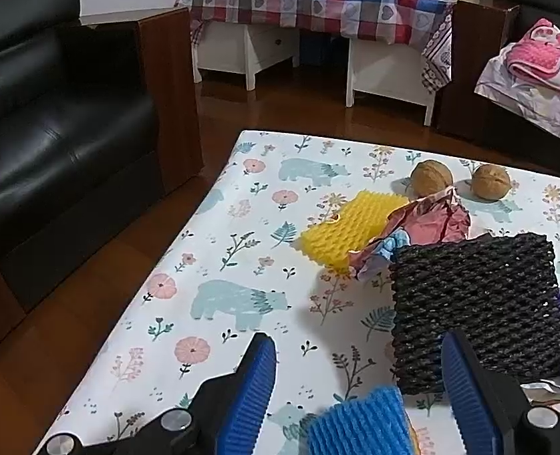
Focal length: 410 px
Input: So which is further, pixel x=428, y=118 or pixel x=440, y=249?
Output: Pixel x=428, y=118.
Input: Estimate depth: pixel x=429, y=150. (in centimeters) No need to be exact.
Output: 138 cm.
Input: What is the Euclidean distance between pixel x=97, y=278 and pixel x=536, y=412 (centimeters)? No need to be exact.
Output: 103 cm.
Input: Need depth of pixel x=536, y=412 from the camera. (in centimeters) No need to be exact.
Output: 7 cm.
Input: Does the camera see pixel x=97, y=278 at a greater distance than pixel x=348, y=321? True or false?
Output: True.
